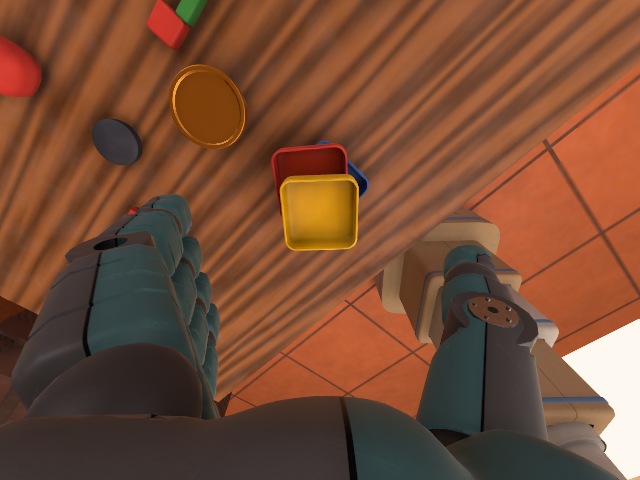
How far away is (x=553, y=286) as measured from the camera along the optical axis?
1.466 metres

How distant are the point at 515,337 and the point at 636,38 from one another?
0.486m

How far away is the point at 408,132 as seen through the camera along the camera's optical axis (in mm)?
360

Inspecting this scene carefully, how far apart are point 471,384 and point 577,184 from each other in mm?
1666

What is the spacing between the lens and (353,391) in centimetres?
190.3

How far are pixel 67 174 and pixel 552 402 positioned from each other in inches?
40.60

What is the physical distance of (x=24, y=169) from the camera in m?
0.383

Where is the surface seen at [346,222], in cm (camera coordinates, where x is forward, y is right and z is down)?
(35.5, 3.8, -2.5)

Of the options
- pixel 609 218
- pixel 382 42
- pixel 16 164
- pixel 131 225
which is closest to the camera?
pixel 131 225

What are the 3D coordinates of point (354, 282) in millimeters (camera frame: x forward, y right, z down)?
(478, 66, 82)

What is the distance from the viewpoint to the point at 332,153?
342 millimetres

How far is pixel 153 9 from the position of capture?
0.285 meters

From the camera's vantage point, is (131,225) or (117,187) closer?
(131,225)

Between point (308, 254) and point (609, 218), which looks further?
point (609, 218)

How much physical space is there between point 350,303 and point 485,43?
136.5 centimetres

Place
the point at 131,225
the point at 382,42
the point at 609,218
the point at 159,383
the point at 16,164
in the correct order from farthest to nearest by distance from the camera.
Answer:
the point at 609,218 > the point at 16,164 > the point at 382,42 > the point at 131,225 > the point at 159,383

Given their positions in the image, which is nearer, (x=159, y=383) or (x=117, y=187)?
(x=159, y=383)

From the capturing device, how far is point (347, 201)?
0.341 metres

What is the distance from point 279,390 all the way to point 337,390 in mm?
442

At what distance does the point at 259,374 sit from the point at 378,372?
86.5 cm

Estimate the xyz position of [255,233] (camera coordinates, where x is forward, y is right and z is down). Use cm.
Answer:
(43.2, -11.2, -1.1)

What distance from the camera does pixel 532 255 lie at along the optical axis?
1.373 meters

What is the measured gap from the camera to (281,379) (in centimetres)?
183.9
